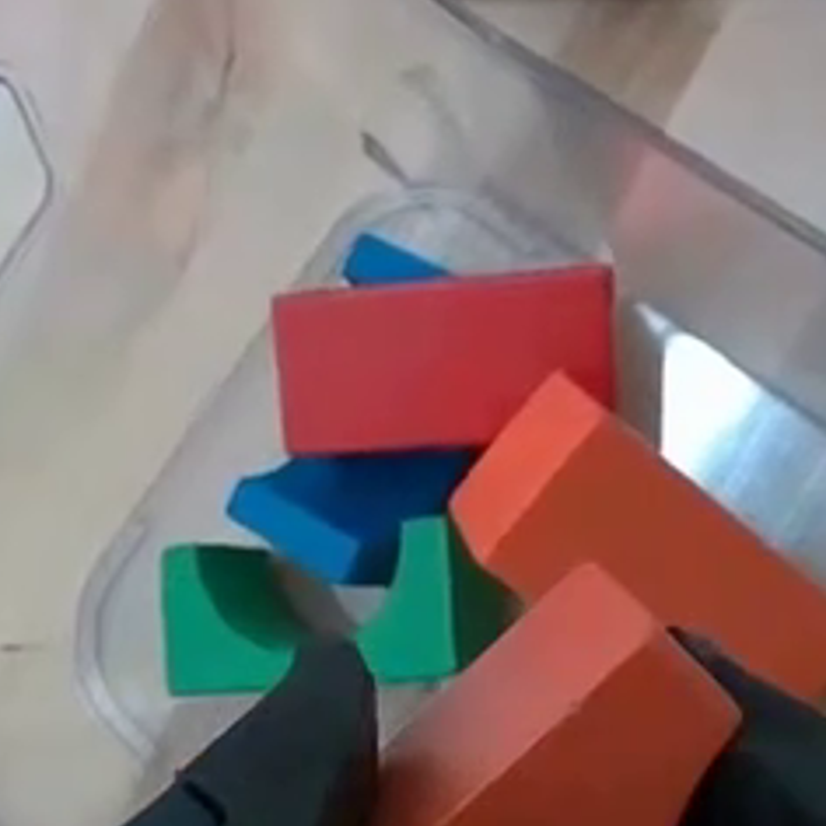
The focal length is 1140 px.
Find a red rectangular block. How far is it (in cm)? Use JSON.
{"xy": [442, 358], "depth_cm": 20.3}
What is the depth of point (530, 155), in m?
0.246
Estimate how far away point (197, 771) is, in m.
0.075
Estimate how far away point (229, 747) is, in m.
0.080
